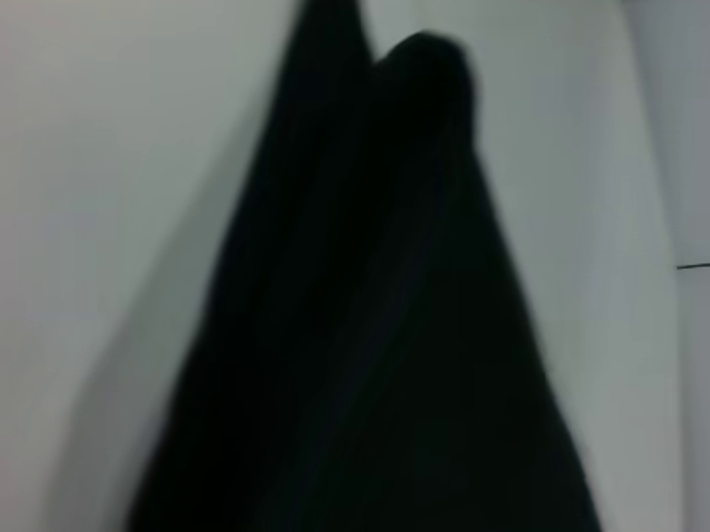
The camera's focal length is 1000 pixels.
estimated depth of the shirt at (x=391, y=425)	0.333 metres.
distance from camera to point (x=145, y=275)	0.223 metres.
point (x=648, y=473)/point (x=635, y=2) farther from lens	Point (x=635, y=2).
camera-to-point (x=672, y=81) distance	1.095 metres.
point (x=435, y=266) depth (from camera)	0.388 metres.
line length point (x=649, y=200) to the shirt at (x=391, y=425)	0.794 metres.
distance point (x=435, y=266) to point (x=648, y=473)	0.569 metres.
depth of point (x=636, y=503)	0.814 metres.
